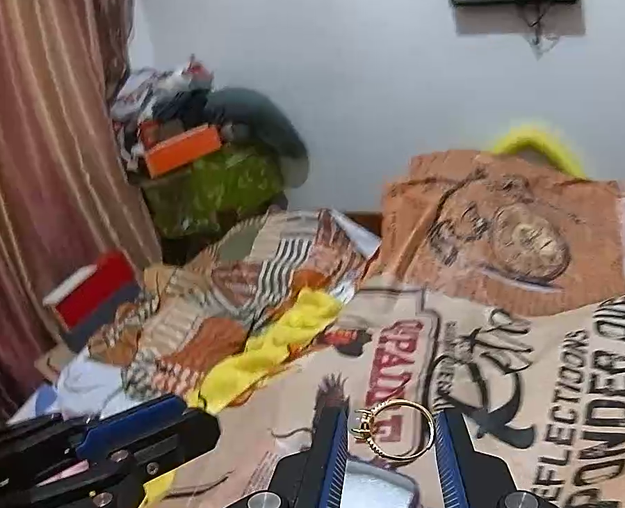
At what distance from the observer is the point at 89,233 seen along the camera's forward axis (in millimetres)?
1707

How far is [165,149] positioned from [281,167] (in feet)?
1.916

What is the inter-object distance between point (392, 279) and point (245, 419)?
293 mm

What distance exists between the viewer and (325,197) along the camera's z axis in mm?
1886

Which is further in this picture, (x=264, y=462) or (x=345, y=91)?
(x=345, y=91)

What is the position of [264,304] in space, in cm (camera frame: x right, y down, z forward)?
(-11.1, 11.3, 98.0)

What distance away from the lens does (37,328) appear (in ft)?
4.844

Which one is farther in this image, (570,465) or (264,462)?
(264,462)

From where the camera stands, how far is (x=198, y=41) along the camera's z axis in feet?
5.993

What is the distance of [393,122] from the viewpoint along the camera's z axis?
1.538 m

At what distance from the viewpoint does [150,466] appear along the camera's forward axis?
0.464ft

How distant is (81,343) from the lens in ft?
3.498

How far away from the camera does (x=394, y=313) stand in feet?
1.802

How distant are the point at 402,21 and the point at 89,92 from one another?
1320 mm

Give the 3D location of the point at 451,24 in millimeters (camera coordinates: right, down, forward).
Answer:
(421, -785, 1237)

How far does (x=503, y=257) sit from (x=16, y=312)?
168.8 cm

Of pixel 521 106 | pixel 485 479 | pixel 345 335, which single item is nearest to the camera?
pixel 485 479

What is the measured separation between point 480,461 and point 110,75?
225.5cm

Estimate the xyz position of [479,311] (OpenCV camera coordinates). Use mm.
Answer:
(213, 71, 519)

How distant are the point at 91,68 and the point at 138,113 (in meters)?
0.342

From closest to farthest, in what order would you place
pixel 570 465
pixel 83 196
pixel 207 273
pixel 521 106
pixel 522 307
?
pixel 570 465
pixel 522 307
pixel 207 273
pixel 521 106
pixel 83 196

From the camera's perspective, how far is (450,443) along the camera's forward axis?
94 mm

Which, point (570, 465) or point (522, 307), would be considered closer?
point (570, 465)
